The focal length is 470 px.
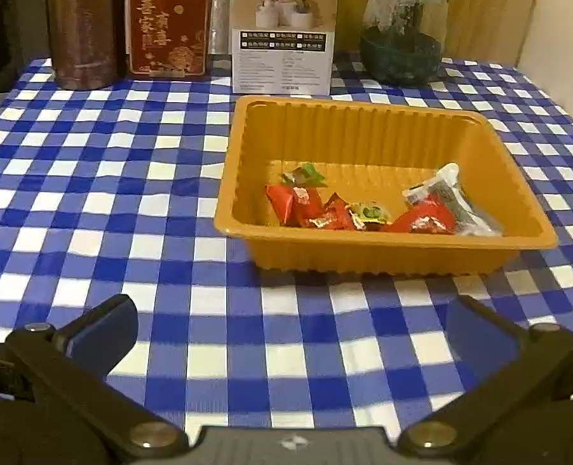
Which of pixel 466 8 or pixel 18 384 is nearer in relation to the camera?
pixel 18 384

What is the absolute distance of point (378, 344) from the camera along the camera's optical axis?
1.111ft

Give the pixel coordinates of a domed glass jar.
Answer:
(404, 27)

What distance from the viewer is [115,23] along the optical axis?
1.834 feet

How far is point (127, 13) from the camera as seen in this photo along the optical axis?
0.556 meters

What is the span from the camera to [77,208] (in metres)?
0.416

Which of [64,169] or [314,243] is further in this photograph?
[64,169]

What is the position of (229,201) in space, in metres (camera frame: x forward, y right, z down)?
(0.350, -0.042, -0.023)

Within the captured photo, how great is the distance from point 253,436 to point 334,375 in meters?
0.269

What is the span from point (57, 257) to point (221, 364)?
17.1cm

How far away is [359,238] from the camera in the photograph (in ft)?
1.086

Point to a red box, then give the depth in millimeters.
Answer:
(169, 24), 563 millimeters

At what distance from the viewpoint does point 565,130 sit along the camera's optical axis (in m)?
0.617

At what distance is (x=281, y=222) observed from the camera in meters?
0.405

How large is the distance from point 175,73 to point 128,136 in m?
0.151

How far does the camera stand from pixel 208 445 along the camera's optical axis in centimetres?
6.1

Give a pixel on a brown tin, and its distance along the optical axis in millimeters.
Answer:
(84,18), 522 millimeters

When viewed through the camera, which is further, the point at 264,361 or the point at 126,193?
the point at 126,193

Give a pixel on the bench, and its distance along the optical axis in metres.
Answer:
[103, 189], 0.442 metres

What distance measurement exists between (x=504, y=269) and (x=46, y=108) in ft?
1.849

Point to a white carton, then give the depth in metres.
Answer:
(284,21), 0.546 metres

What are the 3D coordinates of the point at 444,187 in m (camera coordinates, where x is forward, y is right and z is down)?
(0.431, 0.149, -0.041)

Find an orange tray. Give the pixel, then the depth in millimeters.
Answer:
[528,221], 367 millimeters
